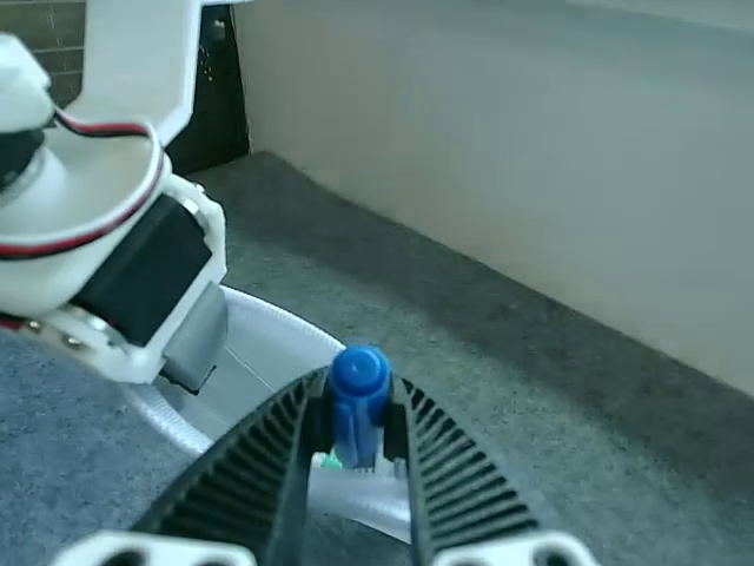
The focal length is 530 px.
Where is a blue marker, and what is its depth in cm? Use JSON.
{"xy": [359, 370], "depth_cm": 11.9}
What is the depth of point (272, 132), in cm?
68.3
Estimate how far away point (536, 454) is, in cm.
35.6
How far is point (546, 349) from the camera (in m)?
0.438
